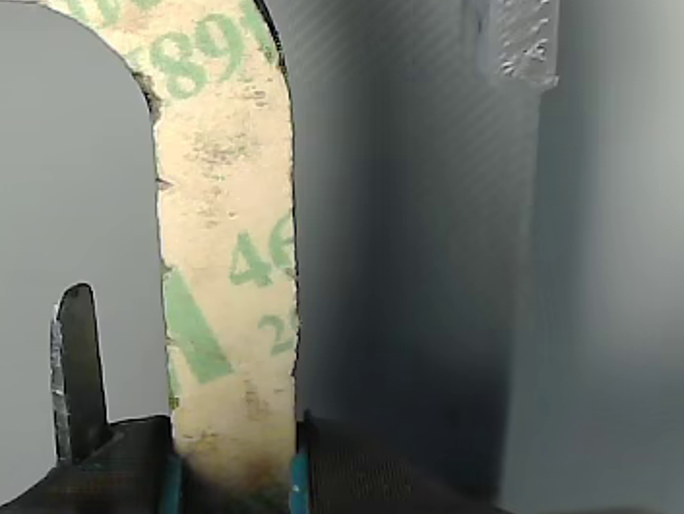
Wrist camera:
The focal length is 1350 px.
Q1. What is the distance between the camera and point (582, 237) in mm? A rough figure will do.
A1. around 206 mm

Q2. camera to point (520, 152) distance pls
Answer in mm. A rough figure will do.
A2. around 144 mm

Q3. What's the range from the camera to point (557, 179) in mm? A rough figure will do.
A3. around 202 mm

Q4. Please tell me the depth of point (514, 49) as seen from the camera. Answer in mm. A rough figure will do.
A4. around 117 mm

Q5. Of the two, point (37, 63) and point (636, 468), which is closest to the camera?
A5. point (37, 63)

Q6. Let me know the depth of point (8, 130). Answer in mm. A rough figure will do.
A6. around 154 mm

